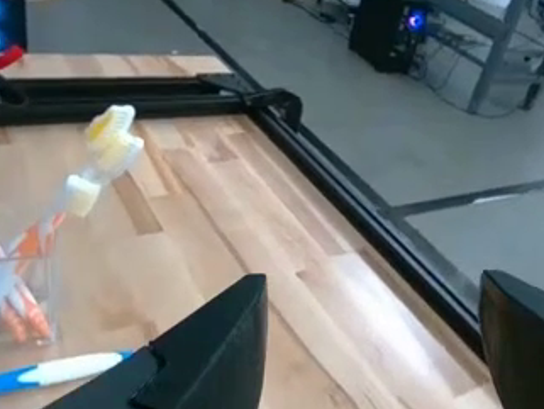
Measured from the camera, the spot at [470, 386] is 0.41 metres away.
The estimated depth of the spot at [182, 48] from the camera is 3.23 metres.
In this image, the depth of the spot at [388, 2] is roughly 3.43 metres.
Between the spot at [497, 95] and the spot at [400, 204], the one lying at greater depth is the spot at [497, 95].
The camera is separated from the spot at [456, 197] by 2.43 metres.
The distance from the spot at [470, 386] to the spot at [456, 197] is 2.13 metres.
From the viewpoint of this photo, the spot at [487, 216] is 2.33 metres away.
